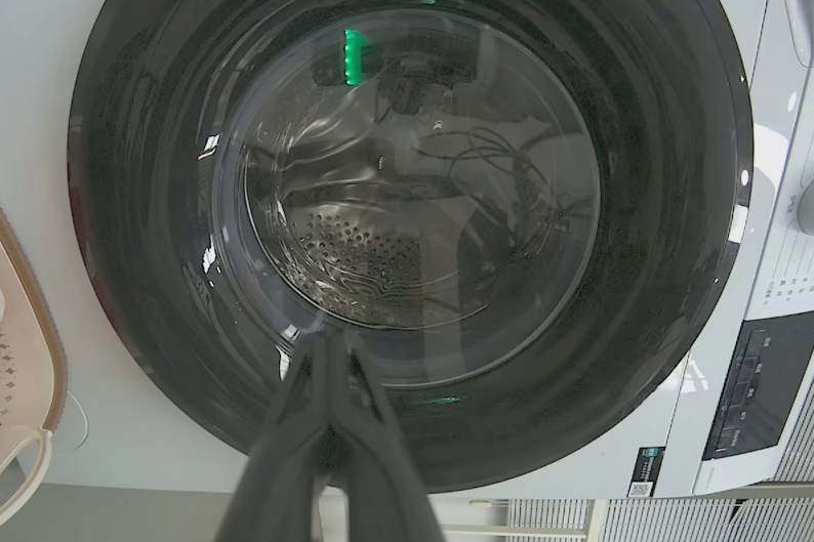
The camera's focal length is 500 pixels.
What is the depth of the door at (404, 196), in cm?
31.6
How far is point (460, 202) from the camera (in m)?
0.37
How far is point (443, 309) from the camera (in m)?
0.40
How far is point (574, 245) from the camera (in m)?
0.35
